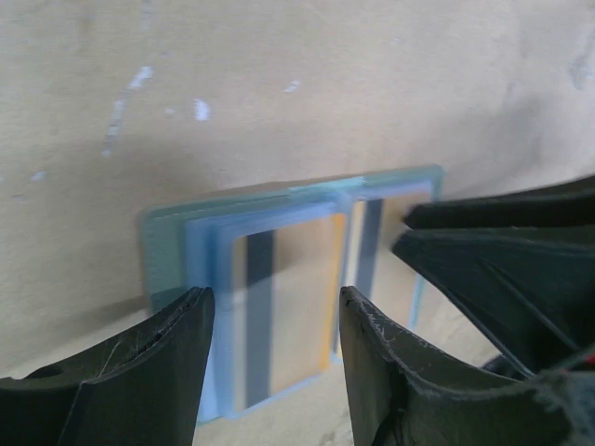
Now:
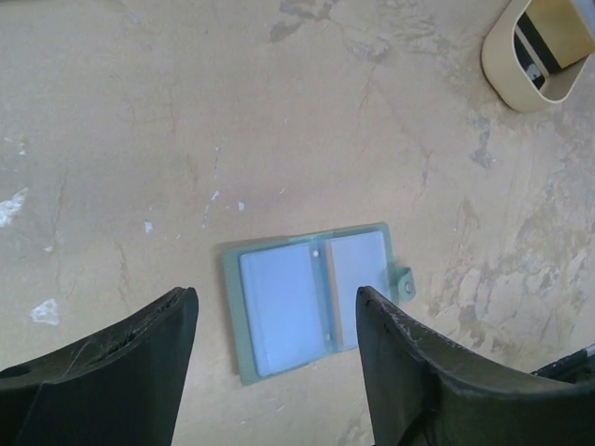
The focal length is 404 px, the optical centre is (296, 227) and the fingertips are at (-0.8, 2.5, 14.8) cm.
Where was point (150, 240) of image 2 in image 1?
out of view
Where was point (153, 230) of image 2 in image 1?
out of view
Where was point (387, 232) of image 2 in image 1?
[439, 182]
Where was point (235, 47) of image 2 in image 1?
out of view
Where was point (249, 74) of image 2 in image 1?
out of view
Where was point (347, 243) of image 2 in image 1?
[386, 201]
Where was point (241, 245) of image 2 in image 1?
[191, 202]
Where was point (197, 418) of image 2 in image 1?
out of view
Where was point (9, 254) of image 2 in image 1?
out of view
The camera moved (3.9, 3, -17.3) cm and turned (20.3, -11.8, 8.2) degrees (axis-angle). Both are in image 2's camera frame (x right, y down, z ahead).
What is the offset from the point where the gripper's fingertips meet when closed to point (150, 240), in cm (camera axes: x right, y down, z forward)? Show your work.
Match in image 1: out of view, so can't triangulate
Depth ≈ 28.8 cm
Right of the camera = (x - centre x) * depth / focal length = (150 - 296) * 28.8 / 404 = -10.4 cm
Down from the camera = (y - centre y) * depth / focal length = (240 - 227) * 28.8 / 404 = 0.9 cm
From the fingertips = (right, down, depth) - fingertips = (-10.4, 0.9, 28.8) - (-0.8, 2.5, 14.8) = (-9.6, -1.6, 14.0) cm
If I closed now, would that point be between the fingertips? no
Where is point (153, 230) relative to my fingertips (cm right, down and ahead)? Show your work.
Match in image 1: out of view, so can't triangulate
Depth ≈ 28.9 cm
Right of the camera = (x - centre x) * depth / focal length = (153 - 296) * 28.9 / 404 = -10.2 cm
Down from the camera = (y - centre y) * depth / focal length = (230 - 227) * 28.9 / 404 = 0.2 cm
From the fingertips = (right, down, depth) - fingertips = (-10.2, 0.2, 28.9) - (-0.8, 2.5, 14.8) = (-9.4, -2.3, 14.1) cm
If I closed now, would that point be between the fingertips? no
